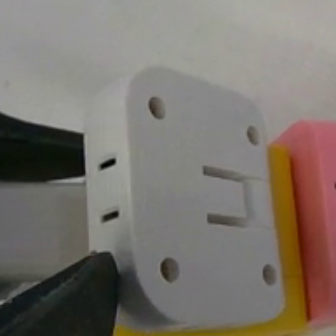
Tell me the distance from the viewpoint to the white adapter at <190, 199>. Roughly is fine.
0.17 m
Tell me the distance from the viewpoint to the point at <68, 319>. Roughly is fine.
0.12 m
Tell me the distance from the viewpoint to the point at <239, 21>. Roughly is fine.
0.31 m
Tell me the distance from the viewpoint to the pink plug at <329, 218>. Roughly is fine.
0.19 m
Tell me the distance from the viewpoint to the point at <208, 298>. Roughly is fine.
0.17 m
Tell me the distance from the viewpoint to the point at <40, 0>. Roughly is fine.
0.40 m
